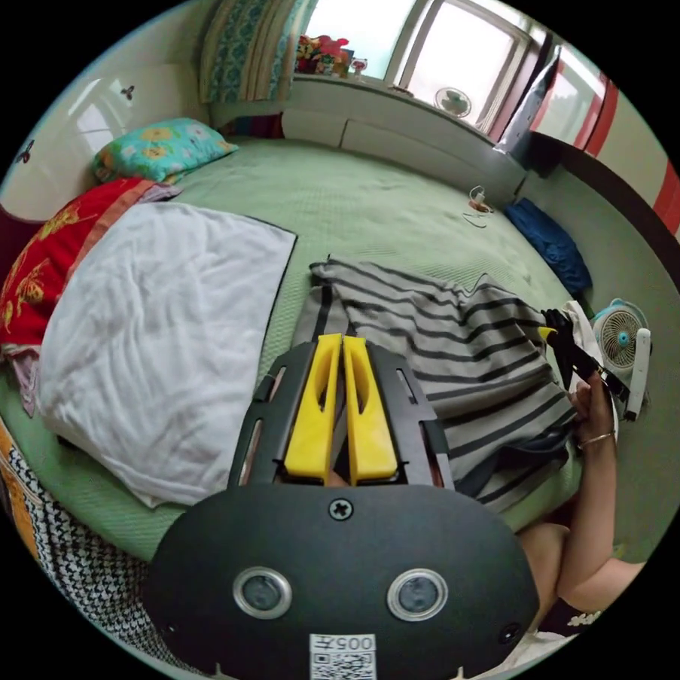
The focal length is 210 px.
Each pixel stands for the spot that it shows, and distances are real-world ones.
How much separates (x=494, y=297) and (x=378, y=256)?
0.697ft

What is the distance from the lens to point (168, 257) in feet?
0.628

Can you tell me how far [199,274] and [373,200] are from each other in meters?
0.509

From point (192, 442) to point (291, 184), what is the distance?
61.6 cm

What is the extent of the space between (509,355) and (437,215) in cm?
55.5

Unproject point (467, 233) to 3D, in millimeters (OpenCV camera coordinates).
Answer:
(423, -362, 580)

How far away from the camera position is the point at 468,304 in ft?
1.014

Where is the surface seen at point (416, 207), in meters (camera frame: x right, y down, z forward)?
(0.242, -0.428, 0.579)

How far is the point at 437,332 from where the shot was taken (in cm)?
28.3

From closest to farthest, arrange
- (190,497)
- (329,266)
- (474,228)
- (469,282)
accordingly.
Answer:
1. (190,497)
2. (329,266)
3. (469,282)
4. (474,228)

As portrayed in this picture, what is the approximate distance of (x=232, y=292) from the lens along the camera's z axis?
8.78 inches

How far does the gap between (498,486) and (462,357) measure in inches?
7.42

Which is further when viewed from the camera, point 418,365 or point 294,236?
point 294,236

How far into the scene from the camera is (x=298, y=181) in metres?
0.506

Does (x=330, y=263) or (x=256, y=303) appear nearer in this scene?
(x=256, y=303)

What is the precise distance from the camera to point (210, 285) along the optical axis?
20.9cm

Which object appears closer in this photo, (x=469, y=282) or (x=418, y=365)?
(x=418, y=365)

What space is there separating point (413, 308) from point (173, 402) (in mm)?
306

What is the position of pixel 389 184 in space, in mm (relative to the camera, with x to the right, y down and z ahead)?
(187, -598, 670)

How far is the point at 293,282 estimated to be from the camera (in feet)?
0.937

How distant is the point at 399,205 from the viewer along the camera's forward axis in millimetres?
550

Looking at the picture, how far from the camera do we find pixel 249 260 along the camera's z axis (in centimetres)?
25.3

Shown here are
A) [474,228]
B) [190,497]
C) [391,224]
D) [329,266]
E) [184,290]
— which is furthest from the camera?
[474,228]
